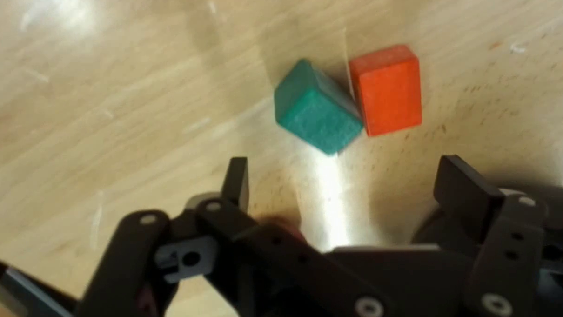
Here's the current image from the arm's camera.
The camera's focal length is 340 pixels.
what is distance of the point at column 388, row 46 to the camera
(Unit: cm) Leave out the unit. 16.3
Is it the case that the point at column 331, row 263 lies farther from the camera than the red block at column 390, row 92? no
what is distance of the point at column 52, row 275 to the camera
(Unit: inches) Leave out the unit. 10.3
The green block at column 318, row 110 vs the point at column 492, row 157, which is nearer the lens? green block at column 318, row 110
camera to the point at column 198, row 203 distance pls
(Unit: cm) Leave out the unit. 11.3
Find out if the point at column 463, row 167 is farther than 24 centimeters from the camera no
